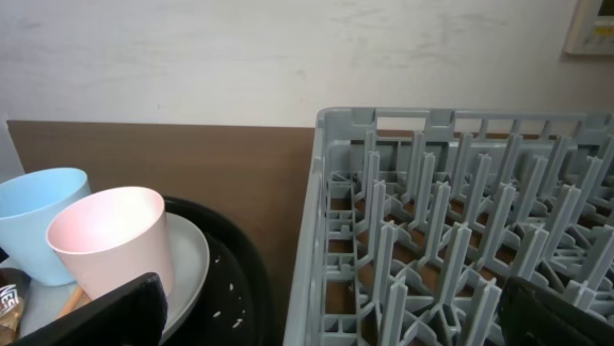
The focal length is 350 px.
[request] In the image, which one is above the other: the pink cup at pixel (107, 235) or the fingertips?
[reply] the pink cup at pixel (107, 235)
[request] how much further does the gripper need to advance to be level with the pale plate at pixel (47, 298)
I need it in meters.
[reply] about 0.141 meters
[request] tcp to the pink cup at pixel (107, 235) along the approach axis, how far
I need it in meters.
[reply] about 0.160 meters
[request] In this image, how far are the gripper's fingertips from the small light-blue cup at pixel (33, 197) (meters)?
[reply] about 0.336 meters
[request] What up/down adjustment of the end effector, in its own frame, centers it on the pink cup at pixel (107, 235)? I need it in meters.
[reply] 0.098 meters down
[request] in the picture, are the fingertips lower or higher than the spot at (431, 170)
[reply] lower
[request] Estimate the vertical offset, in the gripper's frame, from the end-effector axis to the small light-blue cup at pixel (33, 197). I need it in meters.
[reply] 0.081 meters down
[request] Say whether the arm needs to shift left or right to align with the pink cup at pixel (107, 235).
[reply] left
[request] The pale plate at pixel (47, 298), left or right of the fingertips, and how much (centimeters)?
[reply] 23.6 centimeters left
